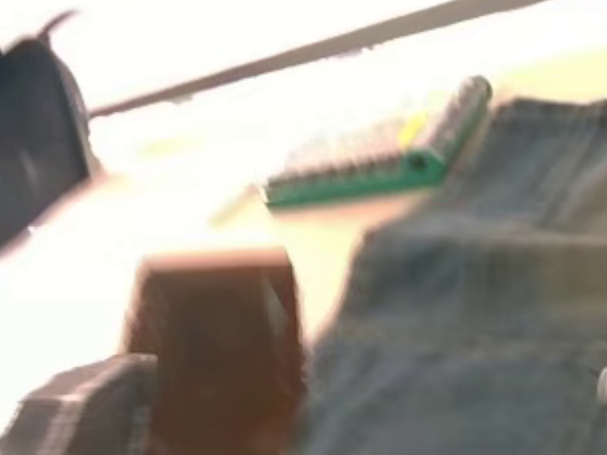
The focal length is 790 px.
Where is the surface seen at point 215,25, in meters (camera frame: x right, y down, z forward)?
(-0.105, -0.241, 0.976)

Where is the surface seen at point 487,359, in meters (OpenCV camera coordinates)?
(0.078, 0.056, 0.324)

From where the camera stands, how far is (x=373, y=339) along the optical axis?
1.211 feet

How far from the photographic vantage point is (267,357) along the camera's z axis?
0.13 metres

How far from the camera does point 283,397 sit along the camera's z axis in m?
0.13

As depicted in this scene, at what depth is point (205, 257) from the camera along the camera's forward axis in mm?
132

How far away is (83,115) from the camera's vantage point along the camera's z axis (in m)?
0.91

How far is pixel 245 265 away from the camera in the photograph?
0.422 feet

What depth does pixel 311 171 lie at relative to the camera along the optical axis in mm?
539

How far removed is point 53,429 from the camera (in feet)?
0.24

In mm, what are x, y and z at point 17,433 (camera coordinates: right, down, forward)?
(-27, 20, 74)

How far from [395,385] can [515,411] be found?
0.198 feet

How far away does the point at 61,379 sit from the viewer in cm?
8.7
